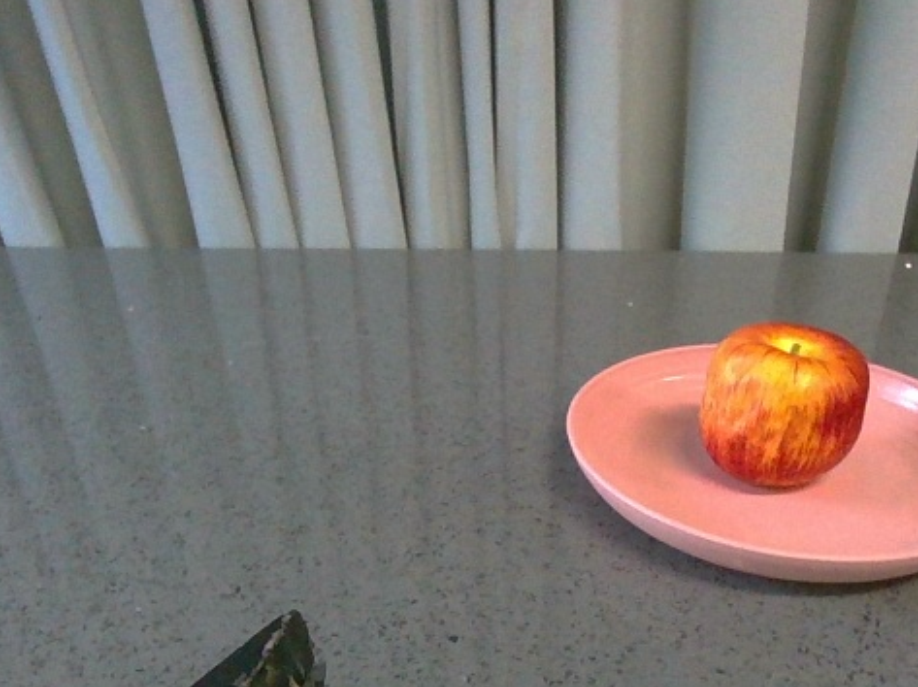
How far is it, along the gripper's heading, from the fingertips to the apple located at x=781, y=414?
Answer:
Something like 19.8 centimeters.
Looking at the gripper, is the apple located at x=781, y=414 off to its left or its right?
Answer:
Pretty sure it's right.
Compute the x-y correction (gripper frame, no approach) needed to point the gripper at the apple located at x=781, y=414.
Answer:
Go 8.1 centimeters to the right and 6.9 centimeters down.
